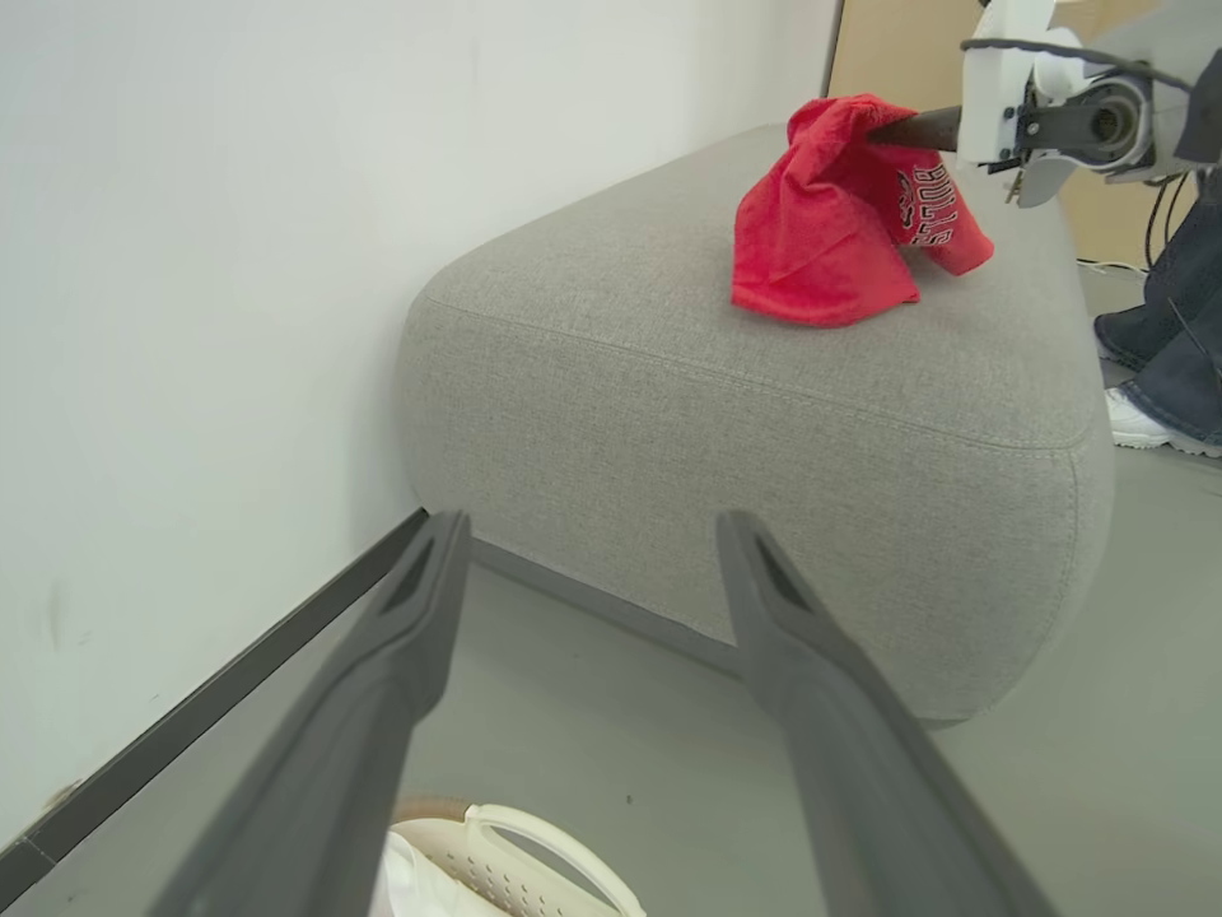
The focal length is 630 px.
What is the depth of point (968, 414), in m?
0.369
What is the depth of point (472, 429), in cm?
52.9
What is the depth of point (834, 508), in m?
0.397
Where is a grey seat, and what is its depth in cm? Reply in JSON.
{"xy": [758, 383], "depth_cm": 41.0}
